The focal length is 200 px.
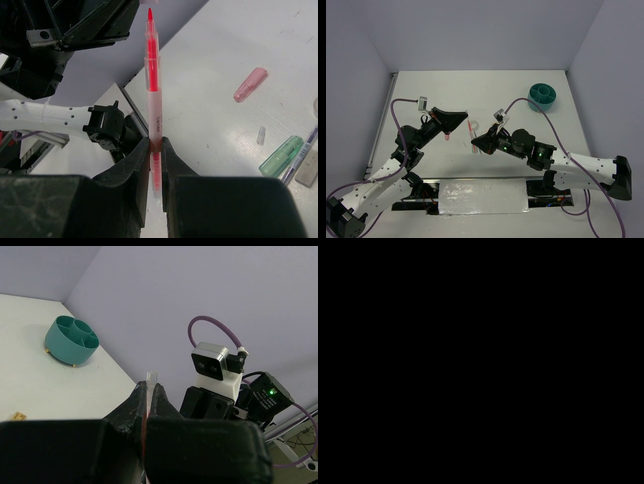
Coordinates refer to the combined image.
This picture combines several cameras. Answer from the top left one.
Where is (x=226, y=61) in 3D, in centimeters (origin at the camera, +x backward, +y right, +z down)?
(-48.0, 15.7, -14.0)

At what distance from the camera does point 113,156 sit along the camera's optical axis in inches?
21.66

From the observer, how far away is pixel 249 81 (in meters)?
0.41

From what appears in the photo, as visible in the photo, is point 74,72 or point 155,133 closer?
point 155,133

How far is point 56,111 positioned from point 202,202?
44.4 centimetres

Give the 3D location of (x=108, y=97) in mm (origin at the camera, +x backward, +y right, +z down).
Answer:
(-698, -196, -72)

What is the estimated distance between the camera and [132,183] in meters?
0.07

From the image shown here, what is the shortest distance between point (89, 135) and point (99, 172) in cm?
18.5

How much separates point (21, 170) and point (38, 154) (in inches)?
4.95

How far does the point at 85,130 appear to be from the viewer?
15.82 inches

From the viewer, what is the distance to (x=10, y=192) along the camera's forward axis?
0.109 feet

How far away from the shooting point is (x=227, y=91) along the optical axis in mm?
439

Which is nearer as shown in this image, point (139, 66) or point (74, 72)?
point (74, 72)

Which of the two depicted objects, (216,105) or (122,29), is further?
(216,105)

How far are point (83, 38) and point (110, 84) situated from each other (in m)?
0.59

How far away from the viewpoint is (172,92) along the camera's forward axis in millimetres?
537

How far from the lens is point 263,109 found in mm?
375
